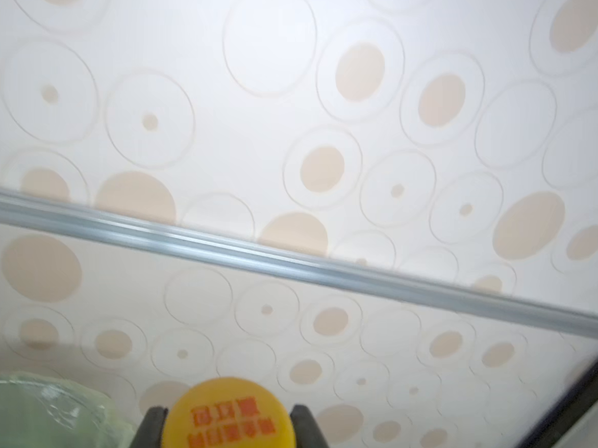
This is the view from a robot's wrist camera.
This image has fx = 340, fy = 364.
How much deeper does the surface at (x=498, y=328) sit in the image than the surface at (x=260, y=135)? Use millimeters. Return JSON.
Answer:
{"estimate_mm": 262}
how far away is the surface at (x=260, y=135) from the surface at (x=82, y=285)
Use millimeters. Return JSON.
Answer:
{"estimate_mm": 319}
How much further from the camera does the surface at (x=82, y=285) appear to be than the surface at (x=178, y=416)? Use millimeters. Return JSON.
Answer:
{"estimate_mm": 364}
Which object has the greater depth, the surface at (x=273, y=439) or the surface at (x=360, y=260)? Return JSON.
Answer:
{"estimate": "surface at (x=360, y=260)"}
